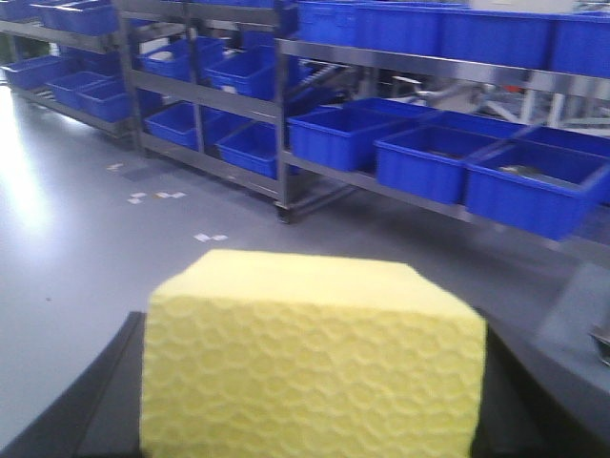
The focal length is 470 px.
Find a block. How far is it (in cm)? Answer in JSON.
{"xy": [280, 355], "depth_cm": 7.8}
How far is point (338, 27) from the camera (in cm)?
188.7
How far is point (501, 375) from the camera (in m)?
0.097
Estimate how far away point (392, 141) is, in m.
1.896
